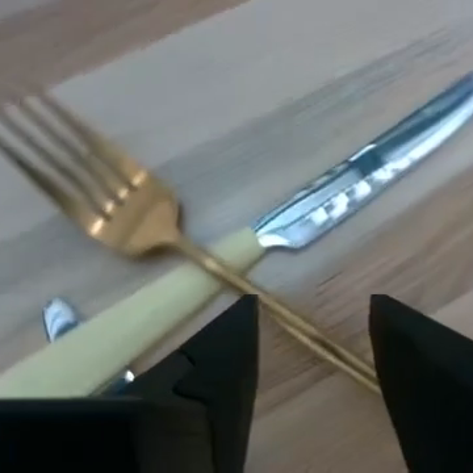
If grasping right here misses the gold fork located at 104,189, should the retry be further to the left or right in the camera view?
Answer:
left
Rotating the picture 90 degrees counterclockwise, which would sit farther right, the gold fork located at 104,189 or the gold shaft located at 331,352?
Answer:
the gold shaft
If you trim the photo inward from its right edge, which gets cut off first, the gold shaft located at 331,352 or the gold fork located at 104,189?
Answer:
the gold shaft
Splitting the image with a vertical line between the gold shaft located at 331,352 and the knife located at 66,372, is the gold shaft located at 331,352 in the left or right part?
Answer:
right
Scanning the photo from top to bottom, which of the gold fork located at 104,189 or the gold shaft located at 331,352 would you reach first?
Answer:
the gold fork
